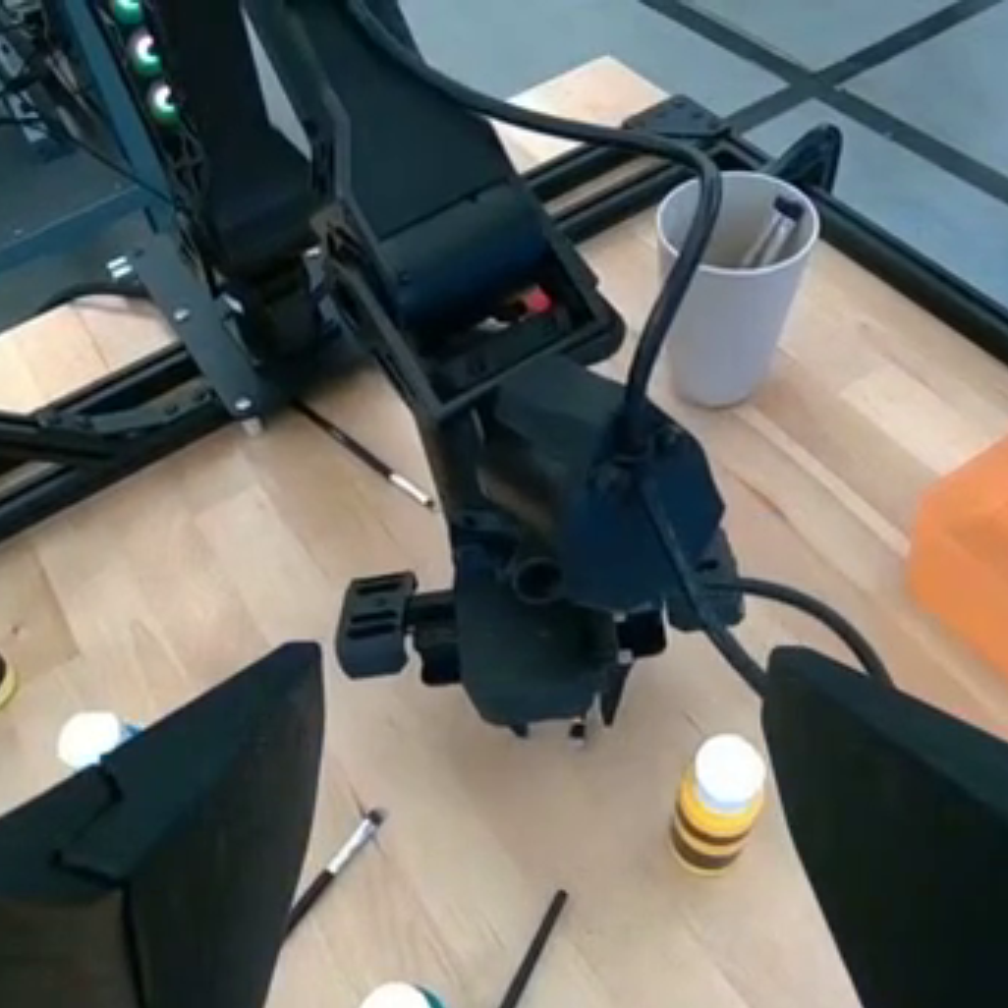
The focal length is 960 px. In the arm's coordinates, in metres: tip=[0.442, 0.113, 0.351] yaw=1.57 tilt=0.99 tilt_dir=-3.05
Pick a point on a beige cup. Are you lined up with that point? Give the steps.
Beige cup: pixel (732, 287)
Spot straight below the gripper: below the image
Error right in the image ≈ 0.097 m
Error up in the image ≈ 0.350 m
Image right, in the arm's axes = (cos(yaw), sin(yaw)) = (cos(1.57), sin(1.57)) = (0.001, 1.000)
Image up, in the arm's axes = (-sin(yaw), cos(yaw)) = (-1.000, 0.001)
Move = error right * image right + error up * image up = 0.097 * (0.001, 1.000) + 0.350 * (-1.000, 0.001) = (-0.350, 0.097) m
Goal = tip + move = (0.442, 0.113) + (-0.350, 0.097) = (0.092, 0.210) m
Distance to move = sqrt((-0.350)^2 + 0.097^2) = 0.363 m
Lined up (within 0.02 m)? 0.363 >= 0.02, so no
